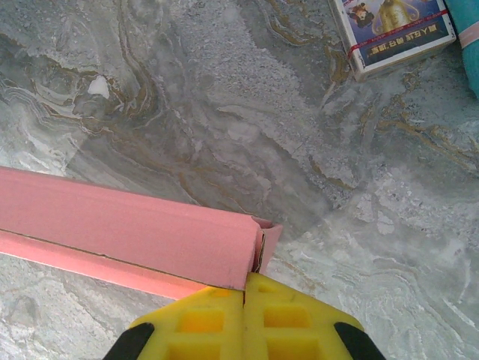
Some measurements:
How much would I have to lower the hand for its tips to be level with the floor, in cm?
~13.4 centimeters
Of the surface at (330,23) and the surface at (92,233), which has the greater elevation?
the surface at (92,233)
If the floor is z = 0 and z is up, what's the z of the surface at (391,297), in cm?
~0.0 centimeters
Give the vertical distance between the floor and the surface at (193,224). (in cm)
~14.0 centimeters
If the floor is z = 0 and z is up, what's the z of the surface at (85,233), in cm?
~14.2 centimeters
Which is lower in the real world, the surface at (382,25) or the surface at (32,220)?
the surface at (382,25)
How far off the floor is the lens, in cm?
~22.5 centimeters
